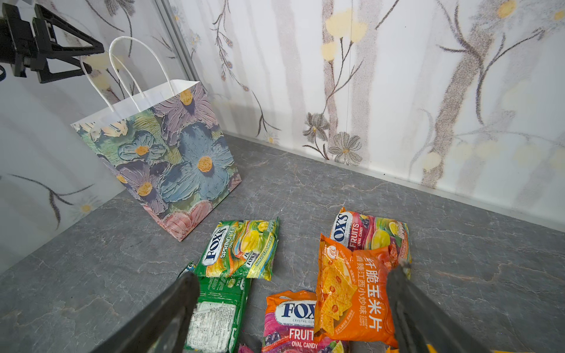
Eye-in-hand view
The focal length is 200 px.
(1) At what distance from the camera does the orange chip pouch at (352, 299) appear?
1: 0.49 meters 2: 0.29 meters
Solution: 2: 0.29 meters
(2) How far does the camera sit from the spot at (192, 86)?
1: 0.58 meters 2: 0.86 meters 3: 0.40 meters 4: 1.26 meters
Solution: 3: 0.40 meters
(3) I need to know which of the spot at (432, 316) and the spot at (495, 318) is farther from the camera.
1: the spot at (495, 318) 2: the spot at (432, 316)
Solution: 1: the spot at (495, 318)
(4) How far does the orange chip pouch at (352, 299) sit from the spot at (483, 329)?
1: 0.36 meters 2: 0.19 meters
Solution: 2: 0.19 meters
